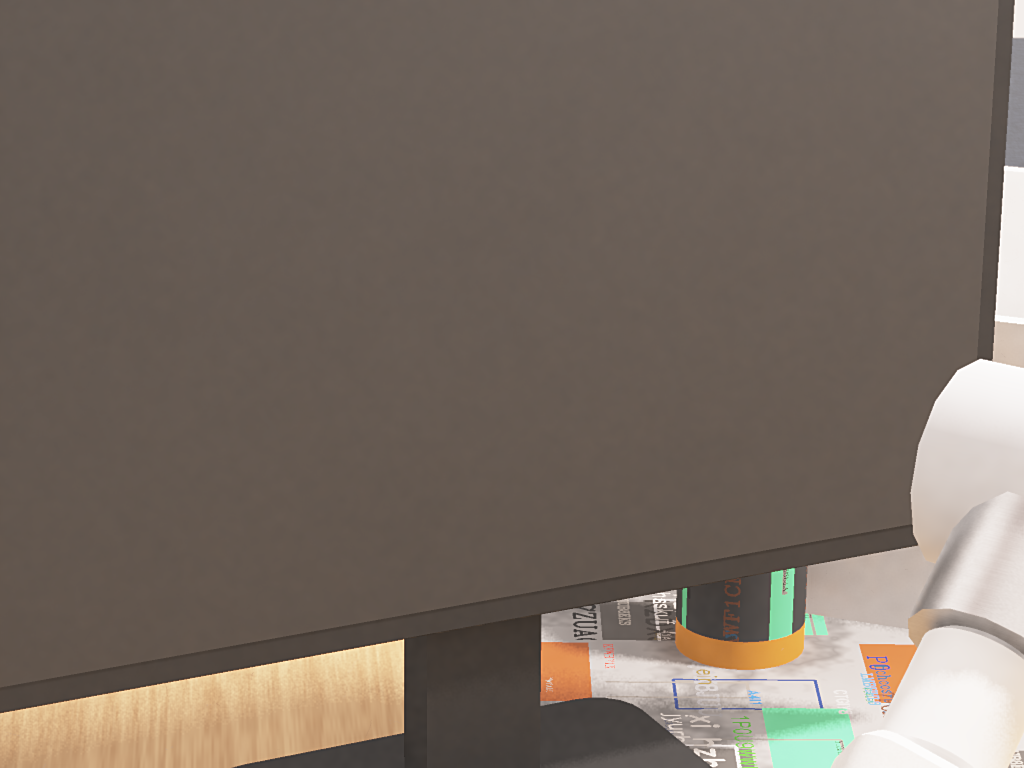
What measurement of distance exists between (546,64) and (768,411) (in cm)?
20.0

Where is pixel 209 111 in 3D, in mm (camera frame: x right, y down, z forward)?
(-118, -106, 1168)

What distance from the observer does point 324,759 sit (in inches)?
53.93

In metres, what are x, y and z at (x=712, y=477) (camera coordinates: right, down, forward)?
(0.088, 0.041, 1.324)

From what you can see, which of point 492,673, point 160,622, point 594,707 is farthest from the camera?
point 594,707

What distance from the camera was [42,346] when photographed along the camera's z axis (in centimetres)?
116.7

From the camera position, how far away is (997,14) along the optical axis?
4.322 feet

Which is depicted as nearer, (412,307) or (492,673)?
(412,307)

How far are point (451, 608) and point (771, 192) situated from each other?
0.225 meters

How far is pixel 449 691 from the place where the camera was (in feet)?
4.292

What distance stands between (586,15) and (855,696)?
1.334 feet

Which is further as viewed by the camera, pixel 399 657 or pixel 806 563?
pixel 399 657

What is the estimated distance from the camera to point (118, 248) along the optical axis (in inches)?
46.01

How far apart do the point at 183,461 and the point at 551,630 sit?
0.374 metres

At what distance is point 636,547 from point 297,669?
0.812ft

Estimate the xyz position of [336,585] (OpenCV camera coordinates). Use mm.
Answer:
(-73, 84, 1256)

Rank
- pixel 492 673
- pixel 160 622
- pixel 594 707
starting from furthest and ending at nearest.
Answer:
pixel 594 707, pixel 492 673, pixel 160 622

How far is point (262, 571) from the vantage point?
1.239 metres

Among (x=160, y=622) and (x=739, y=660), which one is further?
(x=739, y=660)

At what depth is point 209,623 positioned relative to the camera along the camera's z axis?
1.235 m

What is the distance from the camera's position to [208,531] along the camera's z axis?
4.010ft

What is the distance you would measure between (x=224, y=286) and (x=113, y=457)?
8.1cm

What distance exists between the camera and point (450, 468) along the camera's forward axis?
49.75 inches
